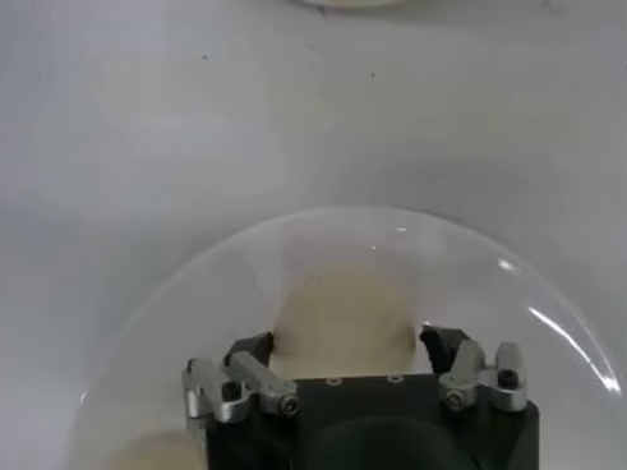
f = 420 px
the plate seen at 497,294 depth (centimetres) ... 23.9
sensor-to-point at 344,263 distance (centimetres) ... 24.0
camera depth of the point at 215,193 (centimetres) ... 26.3
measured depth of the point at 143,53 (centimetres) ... 27.7
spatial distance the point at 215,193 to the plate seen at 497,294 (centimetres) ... 17.9
